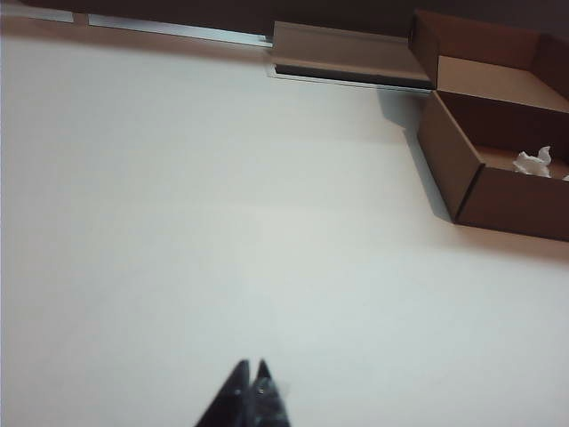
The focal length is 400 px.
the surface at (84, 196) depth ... 32.9 cm
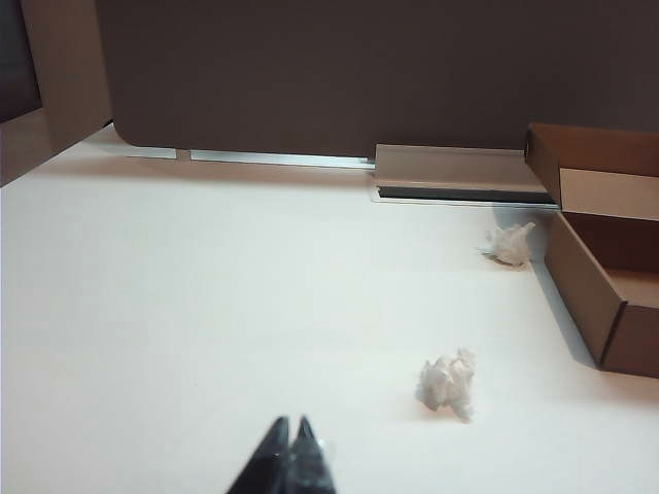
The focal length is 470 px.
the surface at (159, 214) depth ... 59.4 cm
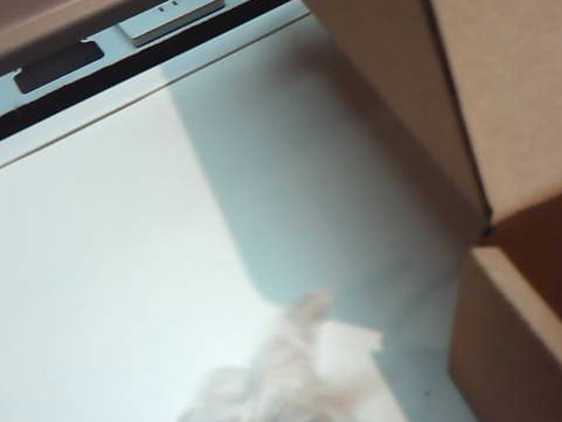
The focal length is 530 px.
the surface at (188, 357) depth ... 15.7 cm
